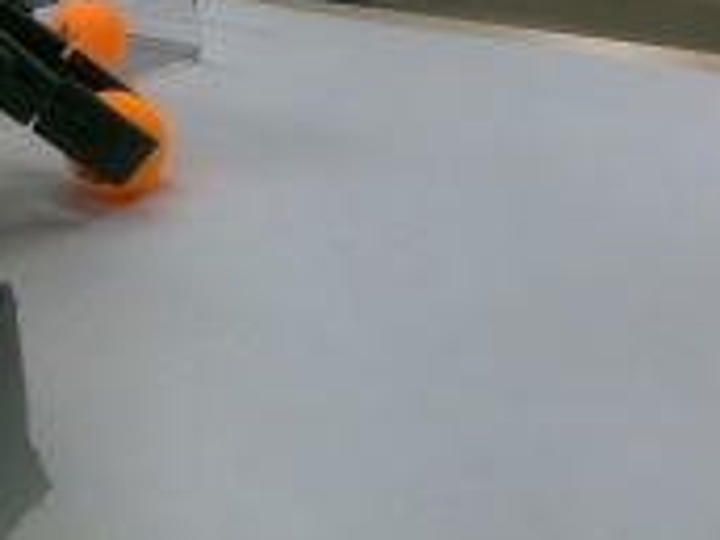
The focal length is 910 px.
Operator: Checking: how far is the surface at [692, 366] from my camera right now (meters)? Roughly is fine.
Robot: 0.24 metres
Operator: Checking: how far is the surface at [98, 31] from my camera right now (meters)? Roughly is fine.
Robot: 0.46 metres
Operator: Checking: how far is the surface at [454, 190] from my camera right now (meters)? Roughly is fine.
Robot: 0.34 metres
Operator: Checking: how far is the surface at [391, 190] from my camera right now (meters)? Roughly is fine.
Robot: 0.35 metres
